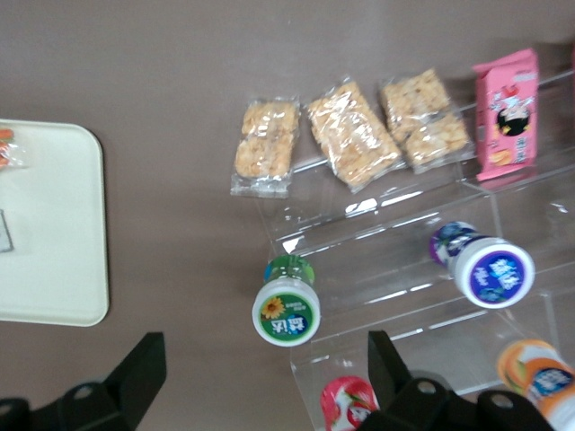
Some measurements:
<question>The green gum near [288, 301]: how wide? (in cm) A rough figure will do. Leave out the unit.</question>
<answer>5</answer>
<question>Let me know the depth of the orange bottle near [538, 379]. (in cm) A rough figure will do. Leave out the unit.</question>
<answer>26</answer>
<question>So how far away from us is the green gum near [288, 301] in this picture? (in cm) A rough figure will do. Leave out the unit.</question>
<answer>28</answer>
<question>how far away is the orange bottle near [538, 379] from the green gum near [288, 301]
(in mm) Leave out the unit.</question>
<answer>199</answer>
